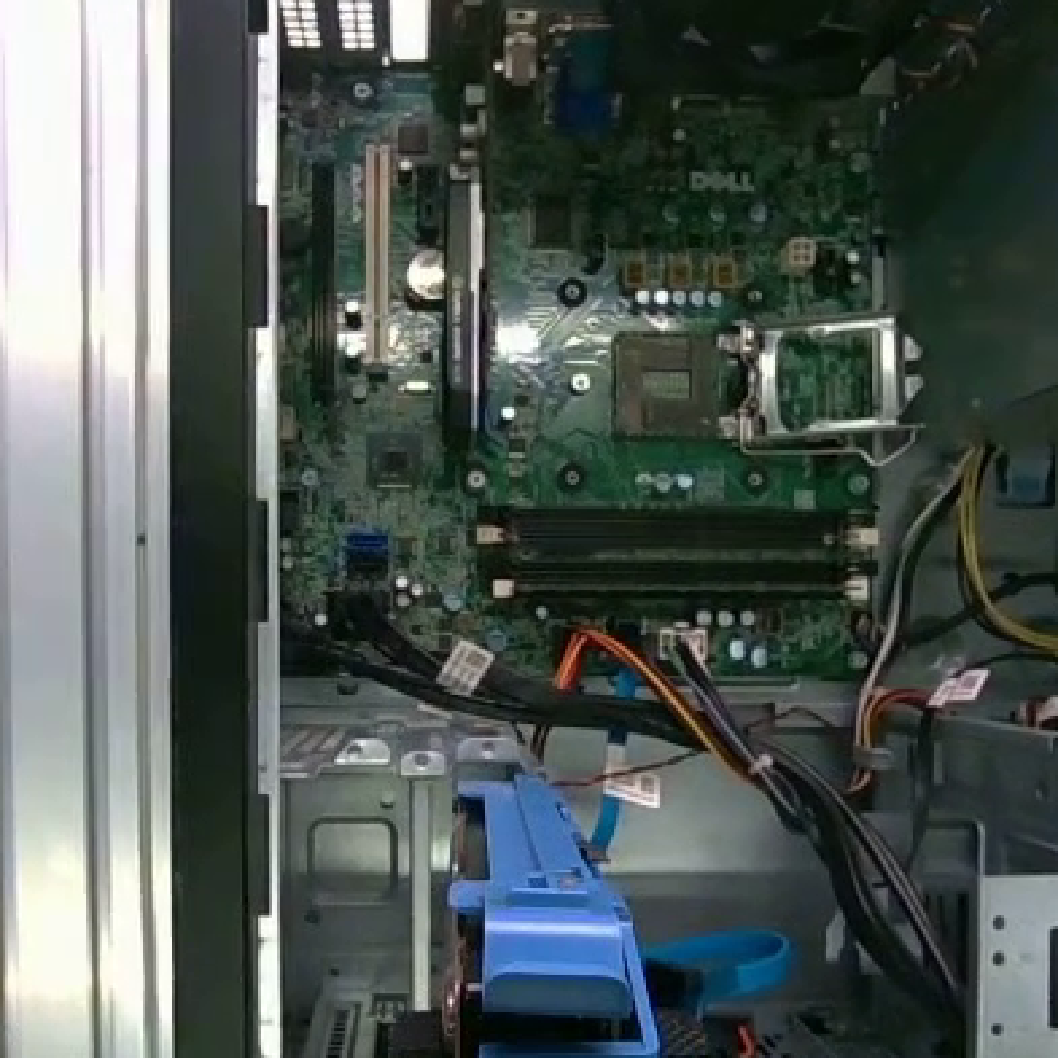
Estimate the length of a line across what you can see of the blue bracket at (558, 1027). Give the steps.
Actual size ≈ 2.1 cm
Opposite edges: (482, 1033), (653, 1020)
Size in pixels = √((653 - 482)² + (1033 - 1020)²) = 171 px
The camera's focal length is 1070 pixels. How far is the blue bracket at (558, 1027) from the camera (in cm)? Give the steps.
Depth = focal length · actual size / size in pixels = 1070 · 2.1 / 171 = 13.1 cm
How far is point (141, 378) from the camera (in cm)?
44.1
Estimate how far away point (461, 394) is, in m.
0.360
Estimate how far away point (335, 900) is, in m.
0.443
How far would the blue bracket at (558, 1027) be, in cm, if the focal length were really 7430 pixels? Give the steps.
Depth = focal length · actual size / size in pixels = 7430 · 2.1 / 171 = 91.2 cm
